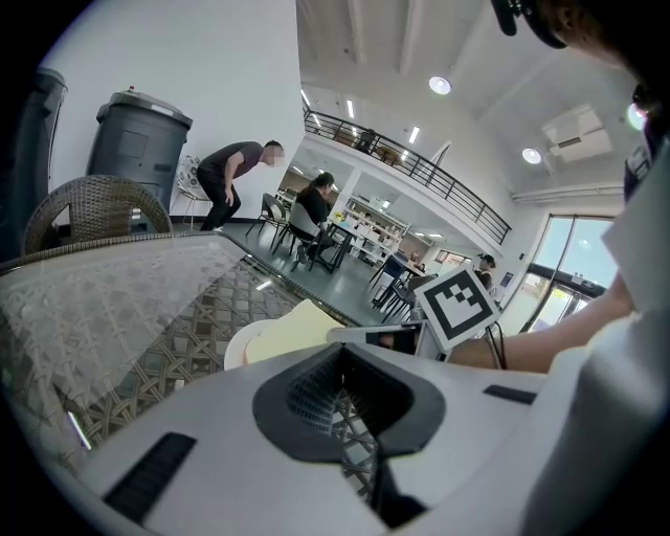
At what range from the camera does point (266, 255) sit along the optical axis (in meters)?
1.959

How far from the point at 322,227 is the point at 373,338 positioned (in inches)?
69.11

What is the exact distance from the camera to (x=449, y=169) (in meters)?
4.094

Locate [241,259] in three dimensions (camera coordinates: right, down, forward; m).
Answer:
(-0.243, -0.020, 0.370)

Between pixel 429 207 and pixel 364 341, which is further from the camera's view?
pixel 429 207

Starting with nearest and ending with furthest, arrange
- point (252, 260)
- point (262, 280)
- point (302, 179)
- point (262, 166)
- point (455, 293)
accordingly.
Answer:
point (455, 293) → point (262, 280) → point (252, 260) → point (262, 166) → point (302, 179)

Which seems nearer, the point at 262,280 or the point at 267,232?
the point at 262,280

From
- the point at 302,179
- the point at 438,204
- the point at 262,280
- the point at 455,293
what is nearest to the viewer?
the point at 455,293

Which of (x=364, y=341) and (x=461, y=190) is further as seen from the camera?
(x=461, y=190)

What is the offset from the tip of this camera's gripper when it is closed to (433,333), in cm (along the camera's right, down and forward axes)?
(8.1, 0.8, 1.5)

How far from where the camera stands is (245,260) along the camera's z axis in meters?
0.375

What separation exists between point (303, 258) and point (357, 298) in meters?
0.962

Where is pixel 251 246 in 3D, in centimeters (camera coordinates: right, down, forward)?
(-112.5, -27.3, 195.6)

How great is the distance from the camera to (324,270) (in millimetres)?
2481

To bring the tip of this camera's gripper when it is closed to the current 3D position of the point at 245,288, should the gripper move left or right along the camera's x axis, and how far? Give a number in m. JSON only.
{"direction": "left", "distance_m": 0.196}

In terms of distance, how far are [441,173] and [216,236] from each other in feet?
18.678

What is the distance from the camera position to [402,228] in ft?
15.378

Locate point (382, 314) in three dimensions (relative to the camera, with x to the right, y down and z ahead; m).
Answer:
(0.679, 0.697, 2.202)

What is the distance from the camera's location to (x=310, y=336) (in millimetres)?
217

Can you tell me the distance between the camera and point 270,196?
7.278ft

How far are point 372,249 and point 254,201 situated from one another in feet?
10.680

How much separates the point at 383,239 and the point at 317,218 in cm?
325.1

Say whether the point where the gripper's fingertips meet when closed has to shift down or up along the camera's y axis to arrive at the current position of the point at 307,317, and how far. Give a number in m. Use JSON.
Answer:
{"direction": "down", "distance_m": 0.024}

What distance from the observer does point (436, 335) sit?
12.3cm

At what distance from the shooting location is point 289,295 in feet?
1.157

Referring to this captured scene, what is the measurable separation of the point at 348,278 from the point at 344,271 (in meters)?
0.278

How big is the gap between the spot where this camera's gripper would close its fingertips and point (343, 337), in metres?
0.088
